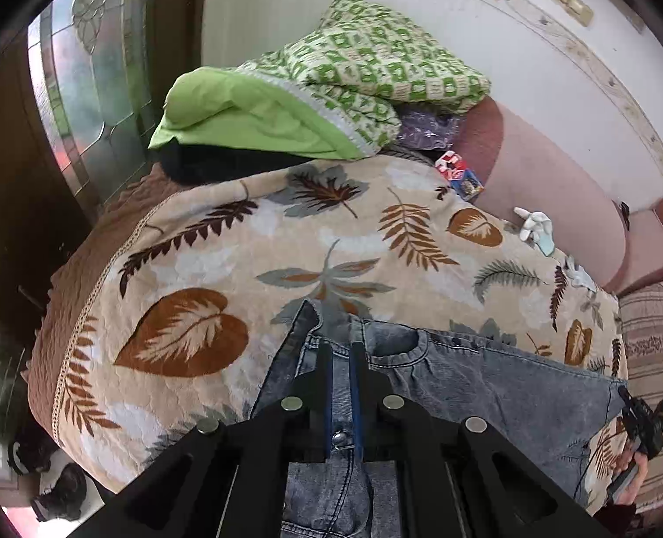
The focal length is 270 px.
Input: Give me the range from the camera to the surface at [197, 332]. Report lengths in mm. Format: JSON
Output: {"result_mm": 272}
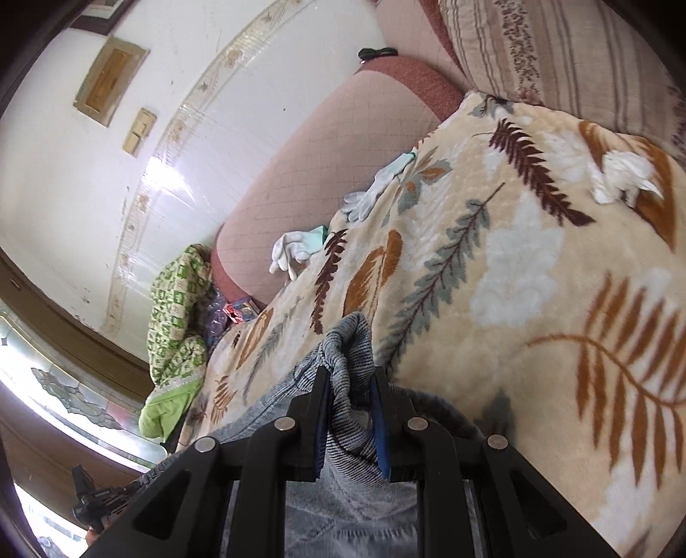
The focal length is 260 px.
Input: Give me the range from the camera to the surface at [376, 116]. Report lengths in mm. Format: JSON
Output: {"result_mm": 450}
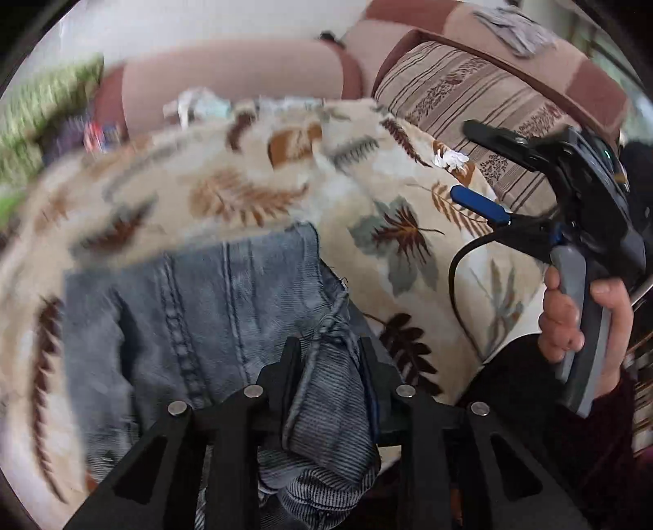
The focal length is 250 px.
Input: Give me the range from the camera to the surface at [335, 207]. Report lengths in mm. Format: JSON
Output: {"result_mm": 273}
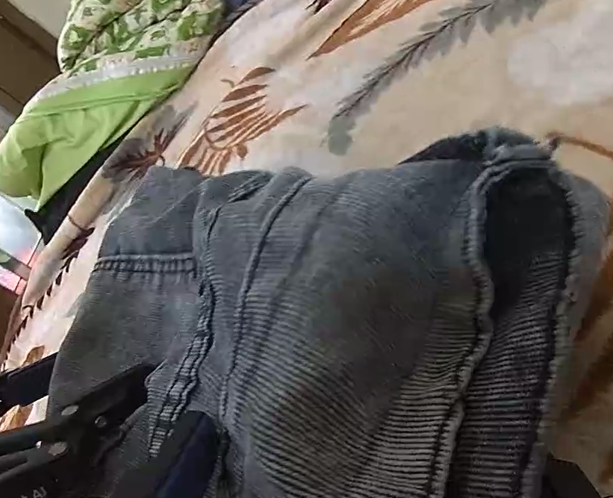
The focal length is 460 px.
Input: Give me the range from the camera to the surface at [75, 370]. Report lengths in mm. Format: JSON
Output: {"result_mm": 199}
